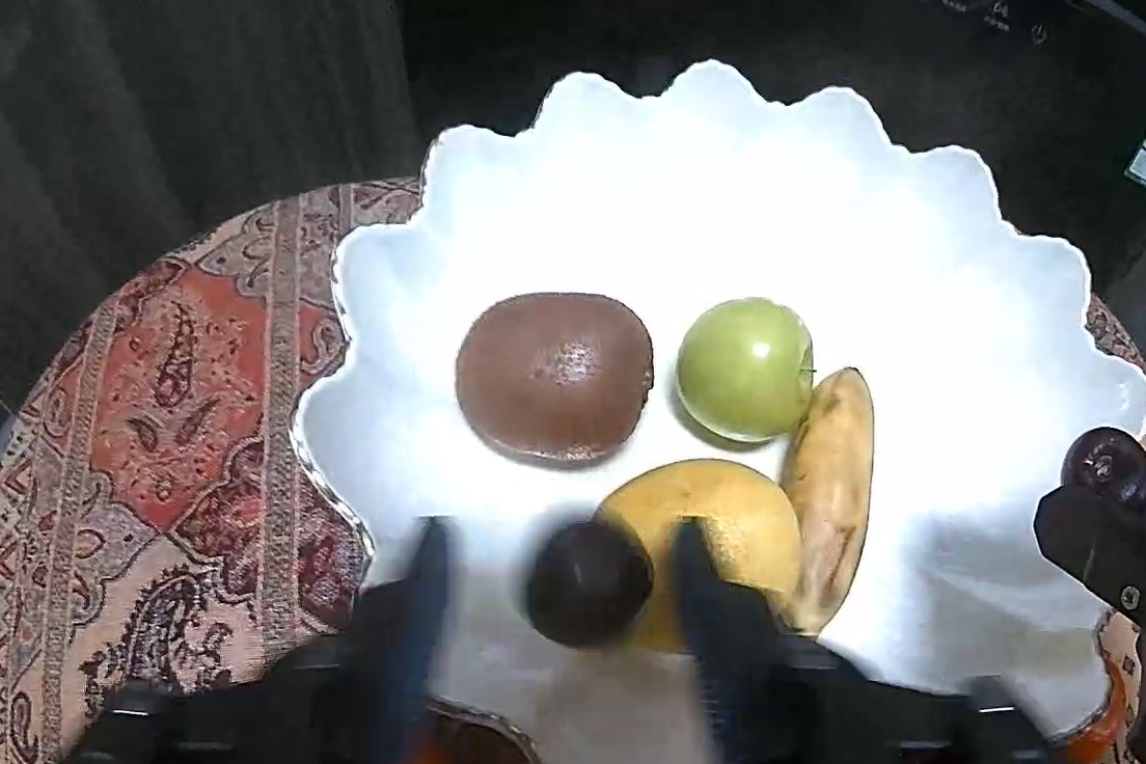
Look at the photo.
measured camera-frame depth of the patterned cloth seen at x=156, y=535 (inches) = 8.0
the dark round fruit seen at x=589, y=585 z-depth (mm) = 136
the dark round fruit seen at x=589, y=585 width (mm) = 27
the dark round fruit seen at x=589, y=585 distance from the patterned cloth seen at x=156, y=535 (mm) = 175
